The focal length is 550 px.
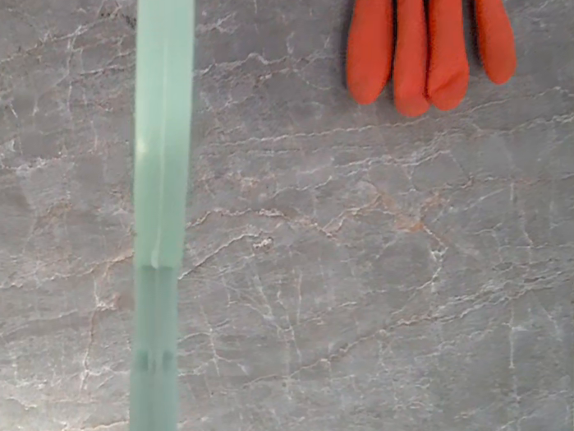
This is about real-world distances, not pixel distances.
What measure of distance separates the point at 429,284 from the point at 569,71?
0.472 feet

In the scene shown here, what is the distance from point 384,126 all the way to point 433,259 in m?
0.08

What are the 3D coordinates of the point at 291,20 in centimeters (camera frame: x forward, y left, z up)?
(32.7, 0.0, 10.5)

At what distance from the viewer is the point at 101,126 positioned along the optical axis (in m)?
0.29

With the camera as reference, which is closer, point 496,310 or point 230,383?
point 230,383

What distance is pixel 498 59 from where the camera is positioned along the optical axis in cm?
34.0

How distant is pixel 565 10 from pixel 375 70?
128 mm

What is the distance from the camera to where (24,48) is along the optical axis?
0.28m

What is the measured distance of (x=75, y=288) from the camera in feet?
0.94

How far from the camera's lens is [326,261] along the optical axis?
1.086 feet

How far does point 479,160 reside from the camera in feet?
1.18

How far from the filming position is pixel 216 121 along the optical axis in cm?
31.3

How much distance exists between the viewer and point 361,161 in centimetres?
33.8

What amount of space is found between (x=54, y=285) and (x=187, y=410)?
0.10m

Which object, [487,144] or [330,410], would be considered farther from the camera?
[487,144]

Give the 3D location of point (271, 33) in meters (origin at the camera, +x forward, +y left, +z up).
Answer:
(0.323, 0.011, 0.098)

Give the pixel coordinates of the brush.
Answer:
(163, 73)

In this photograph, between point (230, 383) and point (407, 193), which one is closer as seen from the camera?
point (230, 383)
